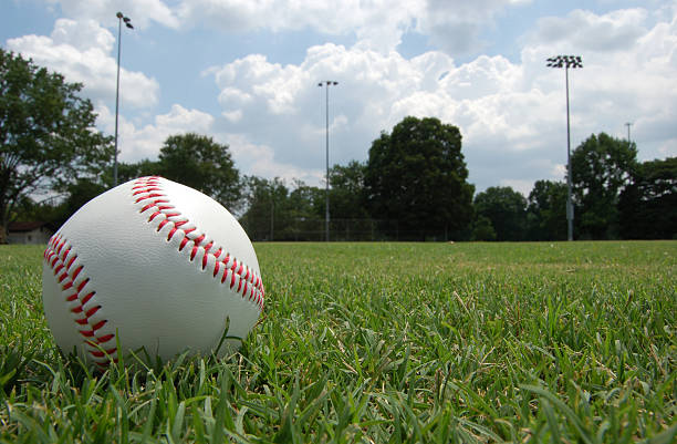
Query: Tell me how wide the baseball located at (150, 275) is.
Result: Somewhere near 7.3 cm.
Query: Quick one: depth of the baseball located at (150, 275)?
Result: Roughly 16.1 cm from the viewpoint.
